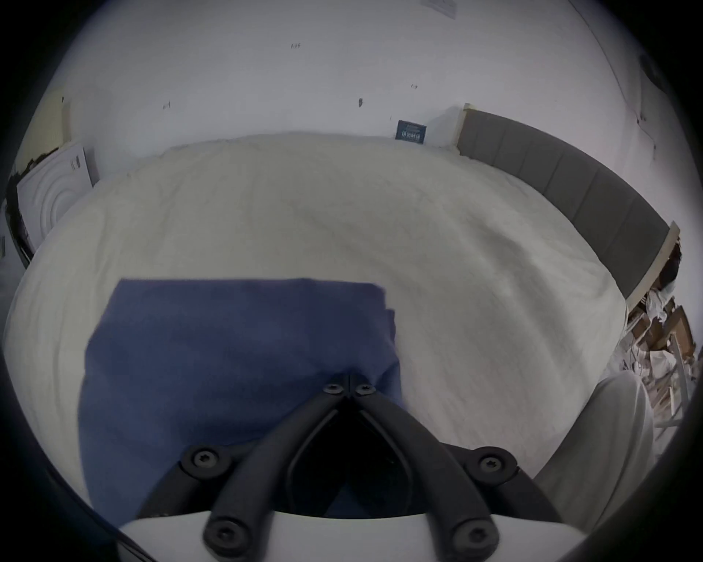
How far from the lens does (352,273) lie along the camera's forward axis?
18.9cm

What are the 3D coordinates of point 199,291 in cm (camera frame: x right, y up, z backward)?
(-12.1, -0.7, -13.7)

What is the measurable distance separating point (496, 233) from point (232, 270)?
15.17 inches

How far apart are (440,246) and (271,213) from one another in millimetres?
211

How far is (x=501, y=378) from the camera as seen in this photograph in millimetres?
136

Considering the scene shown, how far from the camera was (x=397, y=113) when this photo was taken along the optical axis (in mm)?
848

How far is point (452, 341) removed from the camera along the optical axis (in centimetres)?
15.7

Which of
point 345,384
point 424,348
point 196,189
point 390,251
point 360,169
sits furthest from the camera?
point 360,169

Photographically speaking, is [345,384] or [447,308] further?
[447,308]

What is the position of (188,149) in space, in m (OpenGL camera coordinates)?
(-0.658, 0.535, -0.555)

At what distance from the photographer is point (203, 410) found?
8.6 centimetres

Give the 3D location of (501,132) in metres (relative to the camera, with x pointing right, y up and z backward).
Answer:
(0.686, 0.686, -0.628)

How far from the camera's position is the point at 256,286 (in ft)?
0.48

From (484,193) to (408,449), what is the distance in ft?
1.90

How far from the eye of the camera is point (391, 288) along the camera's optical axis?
0.19m

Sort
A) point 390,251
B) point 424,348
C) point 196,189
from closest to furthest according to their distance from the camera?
point 424,348, point 390,251, point 196,189

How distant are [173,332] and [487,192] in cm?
65.3

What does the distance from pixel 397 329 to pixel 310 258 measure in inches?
4.03

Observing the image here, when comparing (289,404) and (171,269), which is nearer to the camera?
(289,404)

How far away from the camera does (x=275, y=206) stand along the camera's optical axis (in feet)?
0.81

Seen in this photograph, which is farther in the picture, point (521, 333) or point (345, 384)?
point (521, 333)

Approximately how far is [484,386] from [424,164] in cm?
57.7

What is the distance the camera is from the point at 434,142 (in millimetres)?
994
